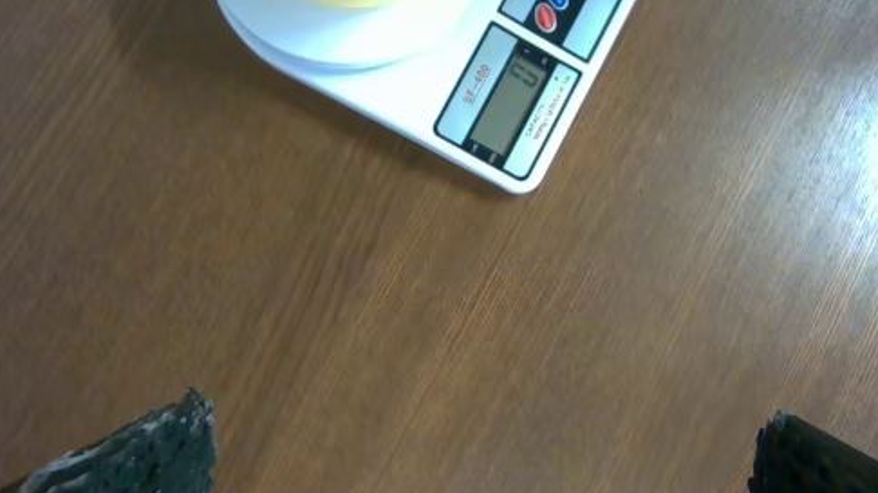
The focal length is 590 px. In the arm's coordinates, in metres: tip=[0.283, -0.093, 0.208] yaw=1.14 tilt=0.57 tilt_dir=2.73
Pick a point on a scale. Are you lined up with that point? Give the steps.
Scale: at (467, 62)
Going straight down, the gripper lands at: (496, 344)
Error right in the image ≈ -0.016 m
Error up in the image ≈ 0.146 m
Image right, in the arm's axes = (cos(yaw), sin(yaw)) = (cos(1.14), sin(1.14)) = (0.418, 0.909)
Image up, in the arm's axes = (-sin(yaw), cos(yaw)) = (-0.909, 0.418)
Move = error right × image right + error up × image up = -0.016 × (0.418, 0.909) + 0.146 × (-0.909, 0.418) = (-0.139, 0.046) m
Goal = tip + move = (0.283, -0.093) + (-0.139, 0.046) = (0.144, -0.047) m
Distance to move = √((-0.139)² + 0.046²) = 0.146 m
Lined up (within 0.02 m)? 0.146 ≥ 0.02, so no
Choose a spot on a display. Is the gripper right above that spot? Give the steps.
Display: at (523, 80)
Going straight down, the gripper lands at: (496, 344)
Error right in the image ≈ 0.013 m
Error up in the image ≈ 0.138 m
Image right, in the arm's axes = (cos(yaw), sin(yaw)) = (cos(1.14), sin(1.14)) = (0.418, 0.909)
Image up, in the arm's axes = (-sin(yaw), cos(yaw)) = (-0.909, 0.418)
Move = error right × image right + error up × image up = 0.013 × (0.418, 0.909) + 0.138 × (-0.909, 0.418) = (-0.120, 0.070) m
Goal = tip + move = (0.283, -0.093) + (-0.120, 0.070) = (0.163, -0.023) m
Distance to move = √((-0.120)² + 0.070²) = 0.139 m
Lined up (within 0.02 m)? 0.139 ≥ 0.02, so no
